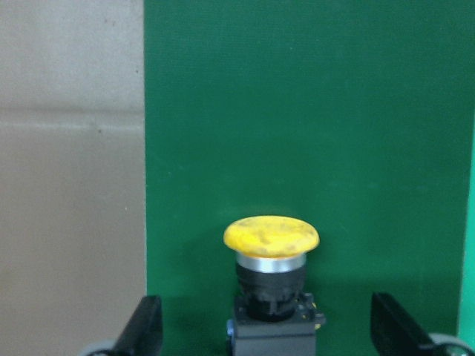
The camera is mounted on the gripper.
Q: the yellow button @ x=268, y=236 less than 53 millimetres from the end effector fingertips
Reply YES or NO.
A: YES
